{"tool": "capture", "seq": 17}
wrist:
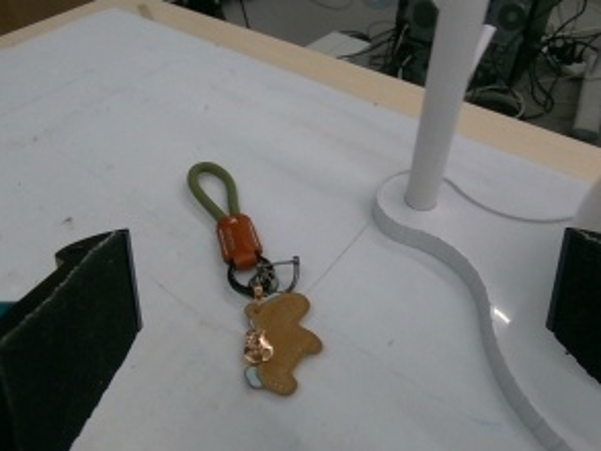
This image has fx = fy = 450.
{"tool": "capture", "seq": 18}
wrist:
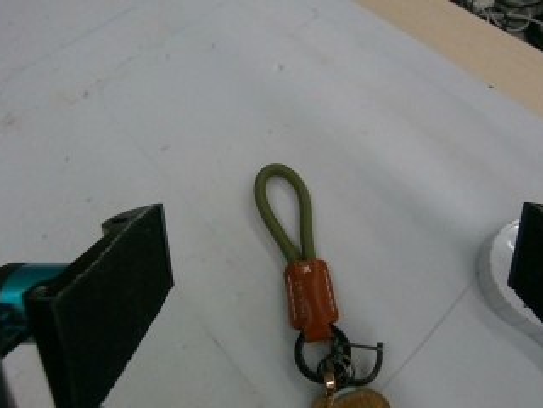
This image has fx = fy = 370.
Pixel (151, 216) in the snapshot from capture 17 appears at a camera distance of 30 centimetres.
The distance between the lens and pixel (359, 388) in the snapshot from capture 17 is 22 centimetres.
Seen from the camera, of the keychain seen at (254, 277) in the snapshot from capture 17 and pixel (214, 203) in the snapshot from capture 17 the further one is pixel (214, 203) in the snapshot from capture 17.
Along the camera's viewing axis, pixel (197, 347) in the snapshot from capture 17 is 24 centimetres out.
